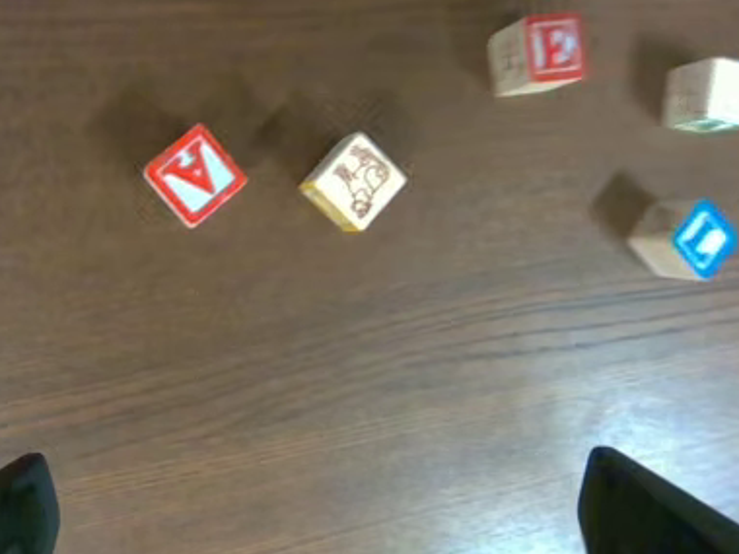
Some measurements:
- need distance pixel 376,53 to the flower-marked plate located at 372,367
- I can't see the flower-marked plate here.
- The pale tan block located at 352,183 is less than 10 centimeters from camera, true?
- nope
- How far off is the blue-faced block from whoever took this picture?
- 32.4 centimeters
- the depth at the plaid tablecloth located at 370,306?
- I can't spot any plaid tablecloth.
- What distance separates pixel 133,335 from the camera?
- 27.1 centimeters
